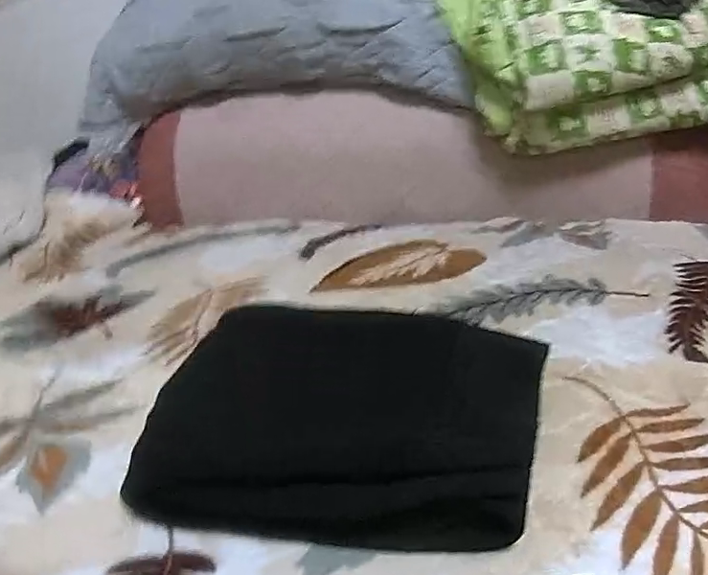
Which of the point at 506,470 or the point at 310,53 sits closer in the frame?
the point at 506,470

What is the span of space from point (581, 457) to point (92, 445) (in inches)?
11.68

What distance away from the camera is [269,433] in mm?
270

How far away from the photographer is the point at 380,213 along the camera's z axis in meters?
0.73

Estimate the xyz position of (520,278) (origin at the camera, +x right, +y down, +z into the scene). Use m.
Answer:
(0.143, -0.011, 0.499)

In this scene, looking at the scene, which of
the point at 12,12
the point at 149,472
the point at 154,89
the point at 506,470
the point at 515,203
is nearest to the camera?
the point at 506,470

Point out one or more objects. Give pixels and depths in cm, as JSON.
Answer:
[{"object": "grey quilt", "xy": [273, 5], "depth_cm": 71.0}, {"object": "green patterned blanket", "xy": [628, 43], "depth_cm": 53.8}]

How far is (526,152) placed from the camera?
0.64 meters

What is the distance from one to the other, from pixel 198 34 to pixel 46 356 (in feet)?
1.60

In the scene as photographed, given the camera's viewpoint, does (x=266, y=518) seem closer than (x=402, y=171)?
Yes

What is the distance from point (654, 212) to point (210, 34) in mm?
601

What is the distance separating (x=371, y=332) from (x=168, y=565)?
0.531 ft

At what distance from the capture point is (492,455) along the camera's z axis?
0.808ft

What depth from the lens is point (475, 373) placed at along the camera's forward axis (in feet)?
0.95

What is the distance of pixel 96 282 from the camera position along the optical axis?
0.60 m

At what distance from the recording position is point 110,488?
0.30 m

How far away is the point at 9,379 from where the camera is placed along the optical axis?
1.420ft

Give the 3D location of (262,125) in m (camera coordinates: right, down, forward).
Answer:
(-0.118, -0.219, 0.757)
